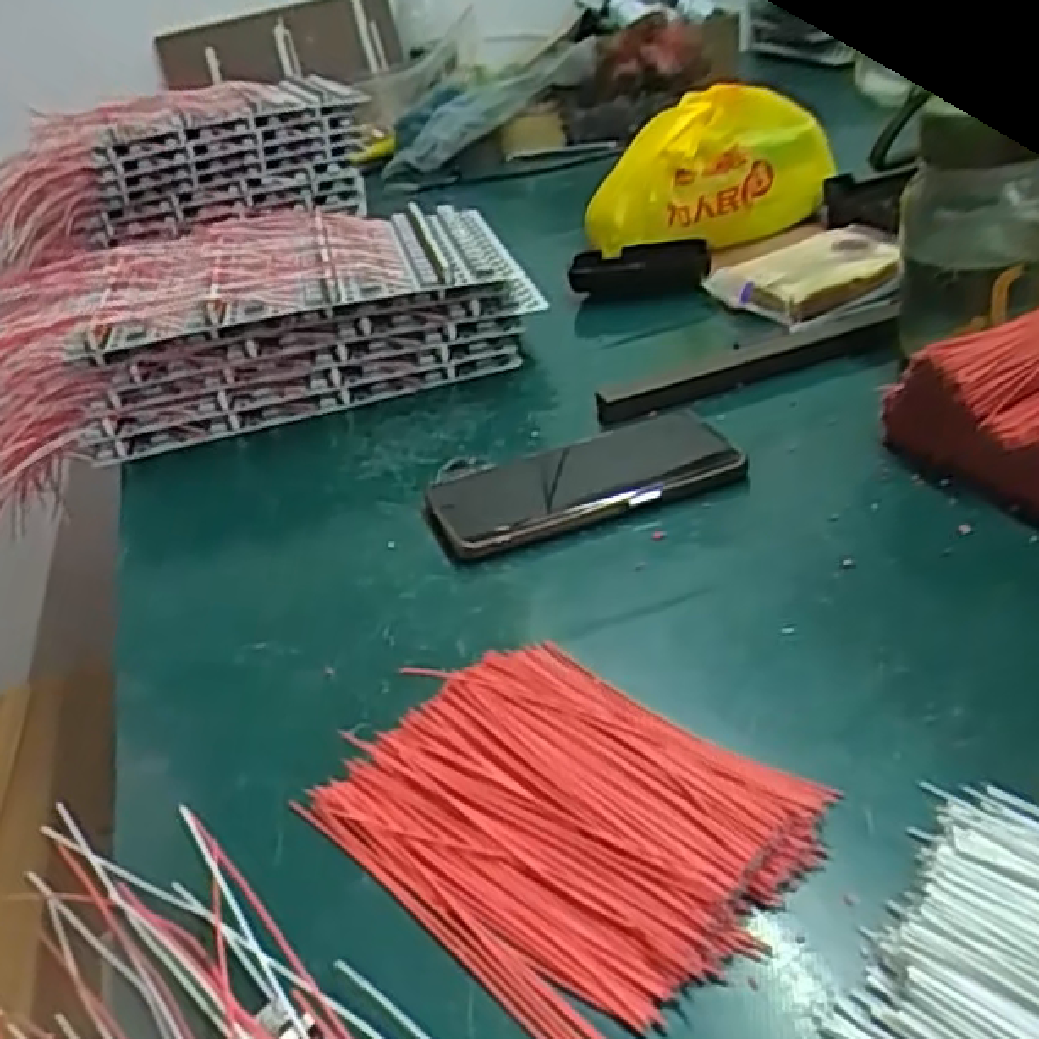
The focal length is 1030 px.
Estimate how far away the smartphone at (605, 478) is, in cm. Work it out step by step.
Opposite edges: (430, 527), (731, 442)
Physical span parallel to the image plane ≈ 17.1 cm
Apparent span = sqrt((731 - 430)^2 + (527 - 442)^2) = 313 px
Distance from the camera = focal length * physical span / apparent span = 1030 * 17.1 / 313 = 56.3 cm
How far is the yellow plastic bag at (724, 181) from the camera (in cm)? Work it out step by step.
Opposite edges: (583, 220), (834, 157)
Physical span parallel to the image plane ≈ 20.8 cm
Apparent span = sqrt((834 - 583)^2 + (220 - 157)^2) = 259 px
Distance from the camera = focal length * physical span / apparent span = 1030 * 20.8 / 259 = 82.7 cm
